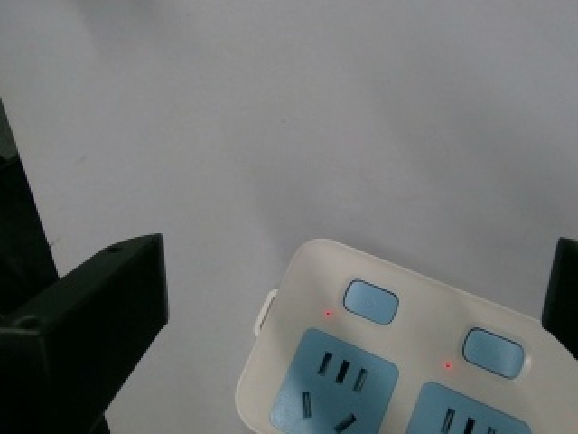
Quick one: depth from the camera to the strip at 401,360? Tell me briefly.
Maybe 12.6 cm.
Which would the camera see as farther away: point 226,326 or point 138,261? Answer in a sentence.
I'd go with point 226,326.
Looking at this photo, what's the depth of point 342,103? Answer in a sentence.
I'd say 18.9 cm.
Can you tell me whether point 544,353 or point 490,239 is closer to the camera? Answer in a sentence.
Point 544,353 is the nearer one.
